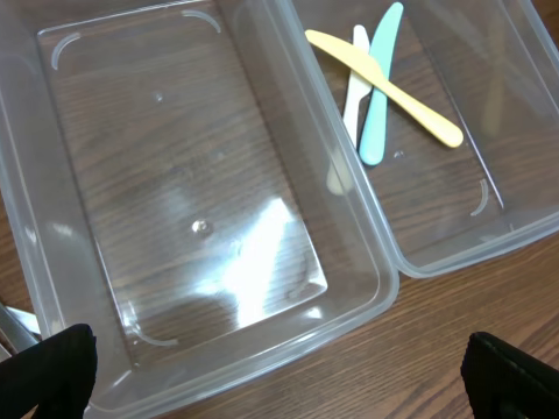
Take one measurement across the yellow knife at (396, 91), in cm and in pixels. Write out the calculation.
Physical size ≈ 16.7 cm
Edge pixels: (317, 32), (462, 141)
Size in pixels = √((462 - 317)² + (141 - 32)²) = 181 px
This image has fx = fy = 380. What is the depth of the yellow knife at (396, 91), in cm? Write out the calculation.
Distance from the camera = focal length · physical size / size in pixels = 380 · 16.7 / 181 = 35.1 cm
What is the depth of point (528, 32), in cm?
28.4
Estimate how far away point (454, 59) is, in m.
0.361
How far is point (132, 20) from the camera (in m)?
0.334
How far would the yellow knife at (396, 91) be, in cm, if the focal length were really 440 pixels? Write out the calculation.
Distance from the camera = focal length · physical size / size in pixels = 440 · 16.7 / 181 = 40.6 cm
